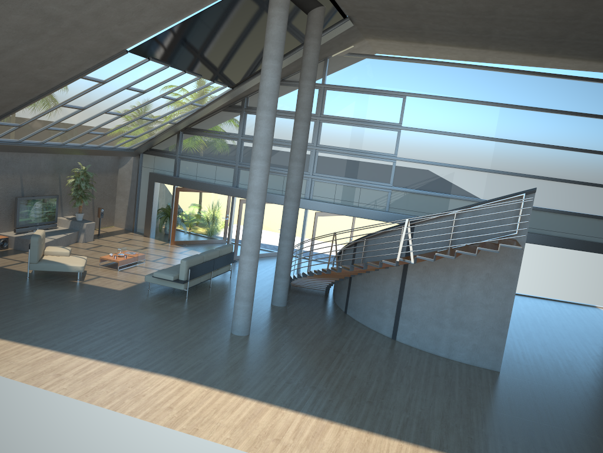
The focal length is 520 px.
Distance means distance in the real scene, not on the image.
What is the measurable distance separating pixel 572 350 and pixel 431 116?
23.6 feet

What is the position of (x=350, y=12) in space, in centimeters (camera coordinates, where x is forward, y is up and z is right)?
(1244, 510, 117)

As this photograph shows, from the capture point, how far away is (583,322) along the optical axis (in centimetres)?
1475

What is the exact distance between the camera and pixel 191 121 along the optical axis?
16.7 meters

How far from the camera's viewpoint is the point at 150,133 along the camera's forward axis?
54.8 ft

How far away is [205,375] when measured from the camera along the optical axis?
843cm

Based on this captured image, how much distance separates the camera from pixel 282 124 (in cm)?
1625

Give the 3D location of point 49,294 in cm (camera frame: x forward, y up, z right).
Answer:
(1123, -146, -543)

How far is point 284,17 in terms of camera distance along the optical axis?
9.50 m

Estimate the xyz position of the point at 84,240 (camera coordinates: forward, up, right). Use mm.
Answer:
(16357, -452, -6797)

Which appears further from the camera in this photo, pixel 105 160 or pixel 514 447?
pixel 105 160

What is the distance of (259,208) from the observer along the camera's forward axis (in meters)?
9.99

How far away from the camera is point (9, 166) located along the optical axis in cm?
1462

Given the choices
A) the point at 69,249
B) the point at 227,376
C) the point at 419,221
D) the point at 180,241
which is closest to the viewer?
the point at 227,376

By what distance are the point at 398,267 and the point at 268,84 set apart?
4.67 m

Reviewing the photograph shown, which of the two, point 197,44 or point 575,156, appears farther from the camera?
point 575,156

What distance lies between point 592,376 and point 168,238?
44.8ft

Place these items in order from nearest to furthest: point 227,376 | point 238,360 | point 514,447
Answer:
point 514,447
point 227,376
point 238,360

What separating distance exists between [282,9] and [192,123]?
8662mm

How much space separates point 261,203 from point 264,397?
366 centimetres

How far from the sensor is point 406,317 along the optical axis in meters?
11.1

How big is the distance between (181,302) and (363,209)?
6245mm

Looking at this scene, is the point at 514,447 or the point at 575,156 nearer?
the point at 514,447
